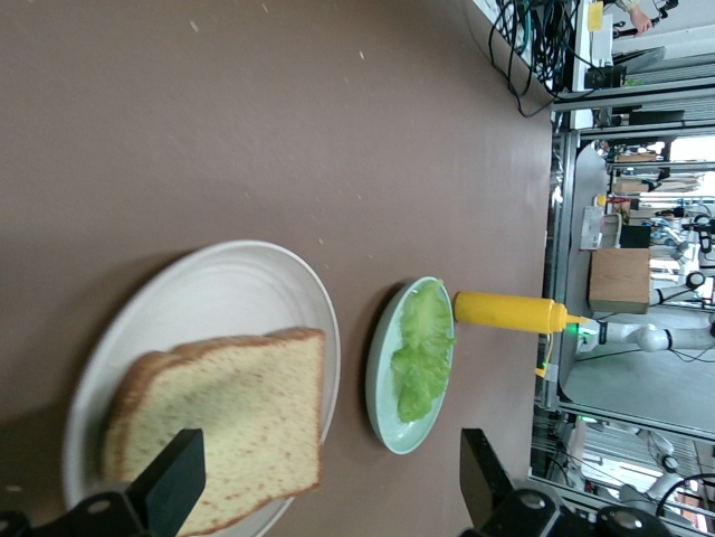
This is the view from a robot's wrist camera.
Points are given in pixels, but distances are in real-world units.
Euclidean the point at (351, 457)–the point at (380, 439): 34 mm
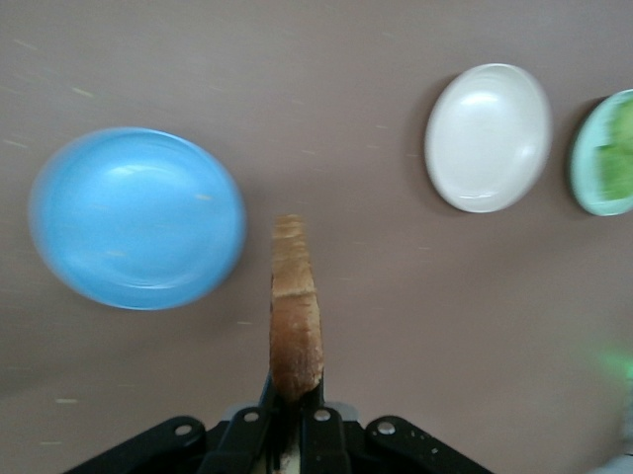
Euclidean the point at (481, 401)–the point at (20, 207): 742 mm
